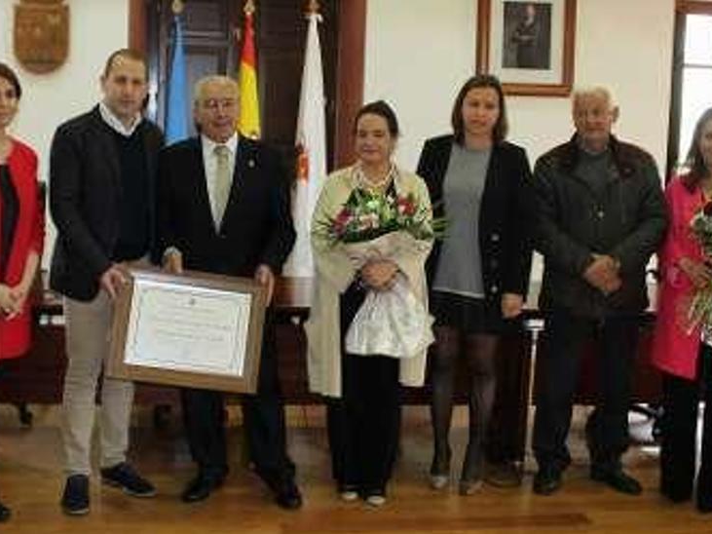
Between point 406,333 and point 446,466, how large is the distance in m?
0.72

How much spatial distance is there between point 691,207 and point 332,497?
1535mm

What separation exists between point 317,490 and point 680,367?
4.23 feet

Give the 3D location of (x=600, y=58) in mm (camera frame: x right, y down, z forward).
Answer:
(1467, -1251, 6481)

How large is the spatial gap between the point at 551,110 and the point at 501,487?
3.18 m

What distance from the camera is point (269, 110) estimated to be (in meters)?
6.17

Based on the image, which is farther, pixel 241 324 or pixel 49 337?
pixel 49 337

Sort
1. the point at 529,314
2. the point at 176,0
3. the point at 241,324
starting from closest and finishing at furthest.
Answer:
the point at 241,324 → the point at 529,314 → the point at 176,0

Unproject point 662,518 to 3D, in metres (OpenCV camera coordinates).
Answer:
(1.01, 0.83, 3.57)

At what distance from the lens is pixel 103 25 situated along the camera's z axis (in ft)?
19.2

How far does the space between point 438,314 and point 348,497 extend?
0.69m

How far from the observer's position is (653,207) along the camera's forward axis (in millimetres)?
3594

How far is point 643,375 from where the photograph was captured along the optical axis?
14.4ft

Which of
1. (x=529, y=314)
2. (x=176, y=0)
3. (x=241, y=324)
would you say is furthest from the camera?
(x=176, y=0)

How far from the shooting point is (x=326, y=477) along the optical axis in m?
3.86

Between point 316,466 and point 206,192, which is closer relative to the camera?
point 206,192

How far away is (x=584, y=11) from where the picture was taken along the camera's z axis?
642 cm

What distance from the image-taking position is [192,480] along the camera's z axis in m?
3.67

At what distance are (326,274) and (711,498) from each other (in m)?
1.51

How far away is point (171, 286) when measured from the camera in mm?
3161

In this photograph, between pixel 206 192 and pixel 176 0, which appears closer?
pixel 206 192

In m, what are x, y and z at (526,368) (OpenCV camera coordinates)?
(0.64, 0.38, 4.04)

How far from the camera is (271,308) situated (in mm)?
3576
